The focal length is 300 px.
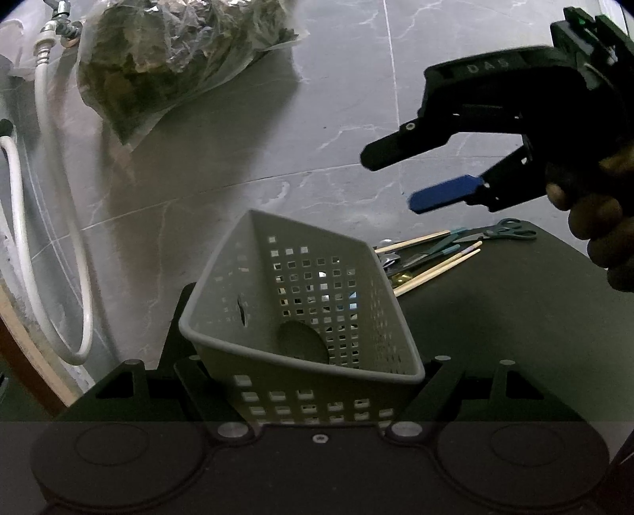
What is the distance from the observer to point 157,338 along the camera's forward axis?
0.492 metres

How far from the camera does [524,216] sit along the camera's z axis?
0.520 m

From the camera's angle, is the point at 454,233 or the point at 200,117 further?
the point at 454,233

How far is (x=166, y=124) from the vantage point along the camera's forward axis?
12.99 inches

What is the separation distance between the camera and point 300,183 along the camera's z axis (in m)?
0.414

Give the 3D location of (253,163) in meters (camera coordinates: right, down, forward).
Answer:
(-0.094, -0.151, 0.386)

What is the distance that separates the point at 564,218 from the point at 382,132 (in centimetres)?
54.4

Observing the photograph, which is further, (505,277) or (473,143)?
(473,143)

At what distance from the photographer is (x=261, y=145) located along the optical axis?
37.6 centimetres

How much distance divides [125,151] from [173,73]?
19.6 cm

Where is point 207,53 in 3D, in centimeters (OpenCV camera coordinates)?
(-10.6, -20.2, 20.4)

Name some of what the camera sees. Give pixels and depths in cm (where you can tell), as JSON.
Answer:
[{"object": "grey perforated basket", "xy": [301, 313]}, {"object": "dark mat", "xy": [495, 325], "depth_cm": 29.3}, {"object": "grey marble floor", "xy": [317, 119], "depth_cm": 37.2}, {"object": "white hose", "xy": [23, 236]}]

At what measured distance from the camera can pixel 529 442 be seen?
46 mm

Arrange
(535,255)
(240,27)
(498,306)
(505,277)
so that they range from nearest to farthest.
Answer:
1. (240,27)
2. (498,306)
3. (505,277)
4. (535,255)

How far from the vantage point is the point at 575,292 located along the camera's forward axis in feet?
1.010

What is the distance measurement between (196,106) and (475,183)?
0.351 meters

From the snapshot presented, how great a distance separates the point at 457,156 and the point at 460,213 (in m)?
0.106

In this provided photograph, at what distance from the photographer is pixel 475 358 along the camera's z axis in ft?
0.849
